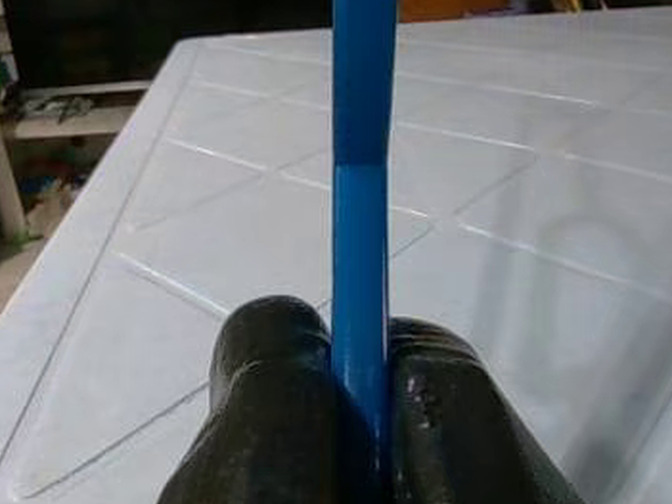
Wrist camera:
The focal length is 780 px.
Operator: Tell me the distance from the camera to pixel [494, 196].
Robot: Close to 35.9 centimeters.
Operator: For this image, determine the depth of pixel [383, 4].
Robot: That's 8.0 centimeters.
Operator: Estimate how far from the lens pixel [582, 236] is.
Robot: 31.3 centimeters.
